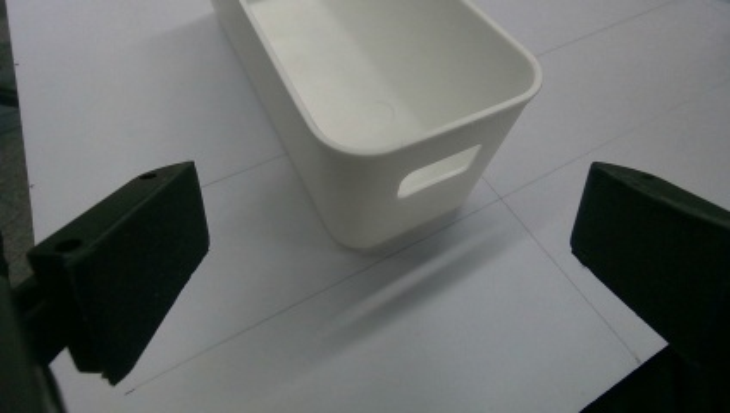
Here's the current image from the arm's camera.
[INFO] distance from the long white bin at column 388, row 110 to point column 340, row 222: 11.3cm
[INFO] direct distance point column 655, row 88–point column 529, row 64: 20.7cm
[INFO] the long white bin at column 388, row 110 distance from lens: 26.1cm
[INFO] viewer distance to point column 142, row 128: 25.1cm
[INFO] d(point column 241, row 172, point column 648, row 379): 24.4cm
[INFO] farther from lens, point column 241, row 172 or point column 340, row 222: point column 241, row 172
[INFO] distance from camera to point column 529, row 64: 15.1cm
